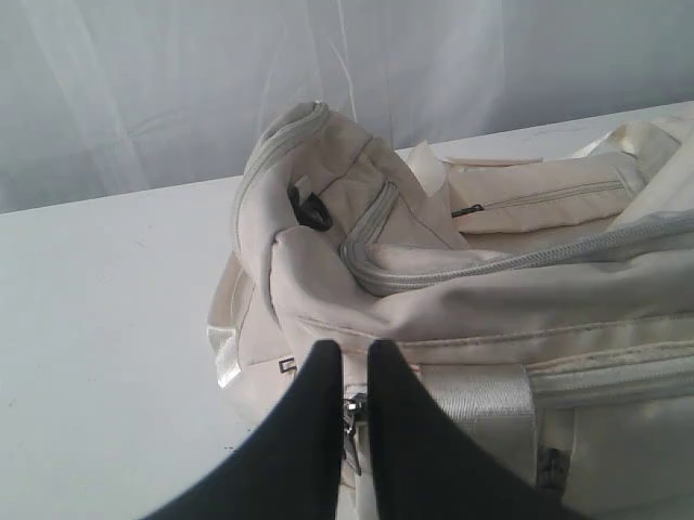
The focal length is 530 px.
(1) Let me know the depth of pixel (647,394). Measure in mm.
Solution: 206 millimeters
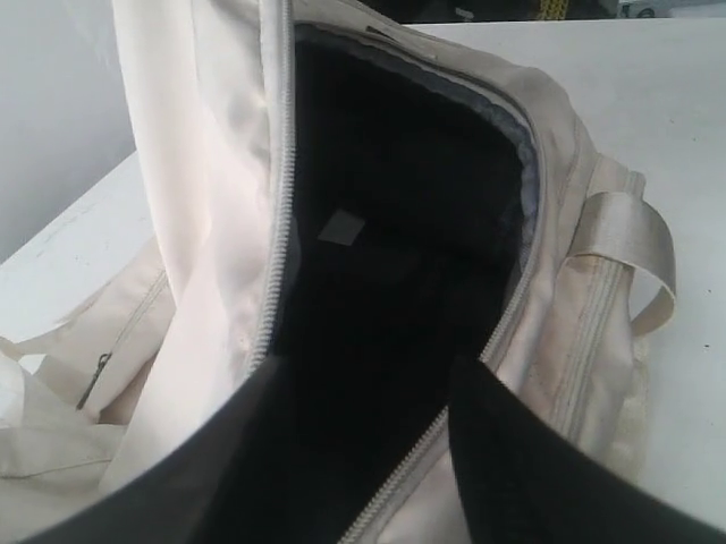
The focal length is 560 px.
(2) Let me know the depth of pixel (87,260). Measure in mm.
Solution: 600 millimeters
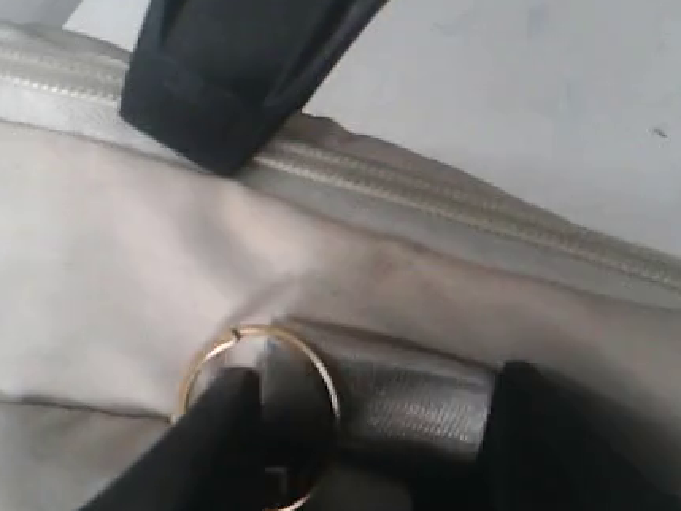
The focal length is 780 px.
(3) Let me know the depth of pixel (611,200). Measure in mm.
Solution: 352 millimeters
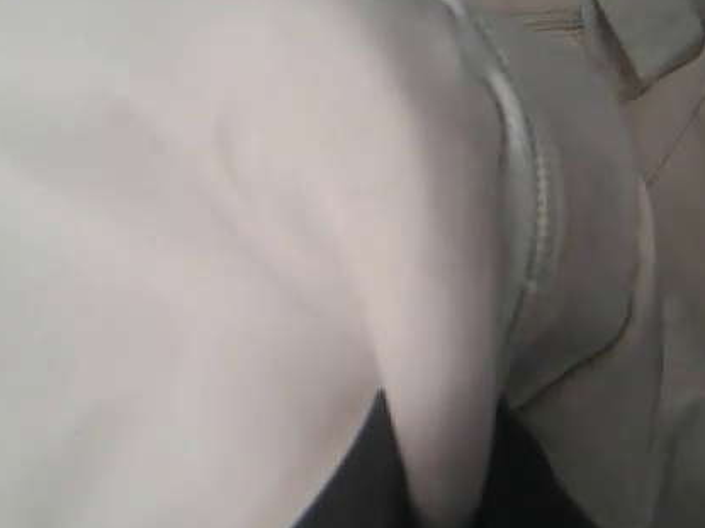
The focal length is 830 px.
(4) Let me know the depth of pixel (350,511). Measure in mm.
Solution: 84 millimeters
